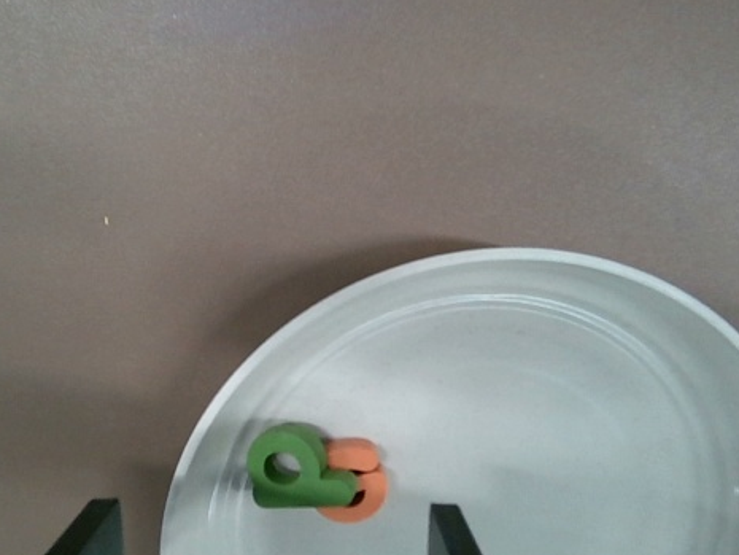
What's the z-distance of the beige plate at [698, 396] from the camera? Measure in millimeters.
Approx. 193 millimeters.
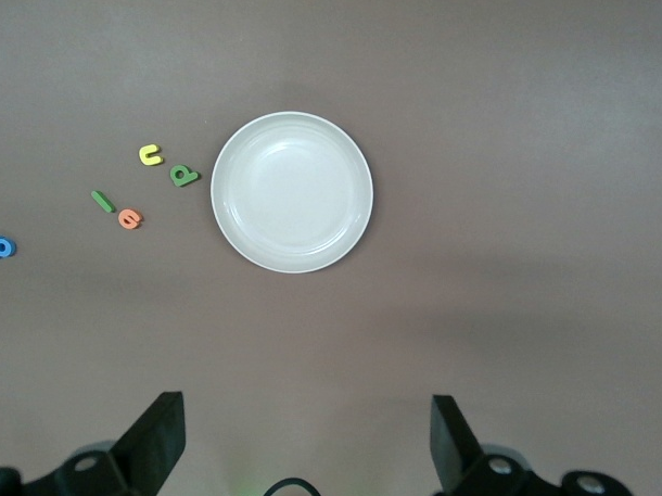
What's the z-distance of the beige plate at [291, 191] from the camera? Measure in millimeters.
Approx. 536 millimeters.
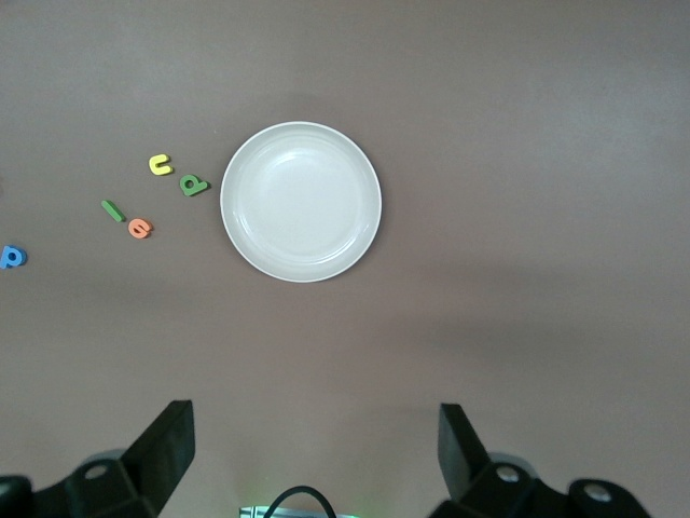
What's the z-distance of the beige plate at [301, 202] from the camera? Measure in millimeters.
Approx. 534 millimeters.
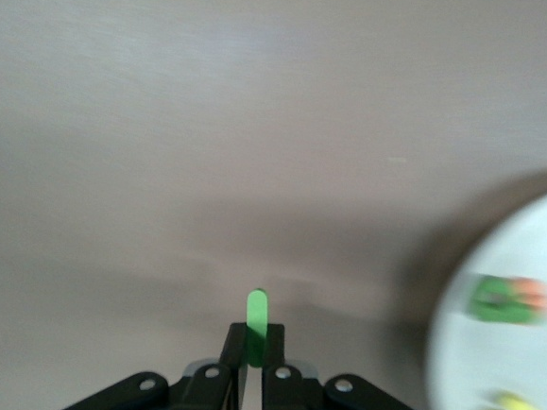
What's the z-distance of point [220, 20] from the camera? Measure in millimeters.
Approx. 185 millimeters.
